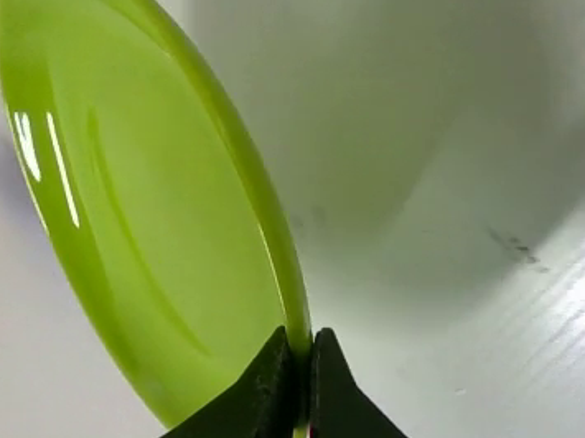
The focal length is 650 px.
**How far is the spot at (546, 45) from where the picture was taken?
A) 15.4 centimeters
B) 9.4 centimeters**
A

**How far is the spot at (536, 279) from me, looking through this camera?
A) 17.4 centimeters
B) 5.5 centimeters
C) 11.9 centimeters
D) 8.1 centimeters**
A

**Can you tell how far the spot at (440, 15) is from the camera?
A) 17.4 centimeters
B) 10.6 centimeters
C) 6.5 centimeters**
A

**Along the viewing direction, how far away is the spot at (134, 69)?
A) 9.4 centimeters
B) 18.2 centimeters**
B

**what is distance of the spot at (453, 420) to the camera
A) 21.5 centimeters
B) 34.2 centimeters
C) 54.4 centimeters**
A

